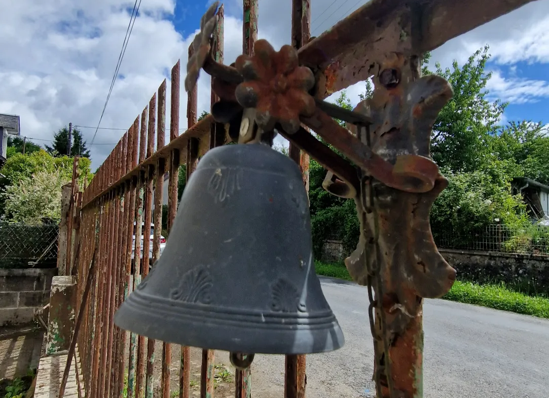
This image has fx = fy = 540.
The physical width of the large metal bell comes out to 0.192 metres.
Tip to tip, the bell mouth rim at [229, 333] measures about 0.198 metres.
The distance from the camera to the bell mouth rim at [229, 333] is 0.456 metres.
The iron flower rosette at [276, 86] is approximately 0.073 metres in width.
Of the large metal bell and the vertical fence bar at [214, 141], the more distant from the viewpoint is the vertical fence bar.
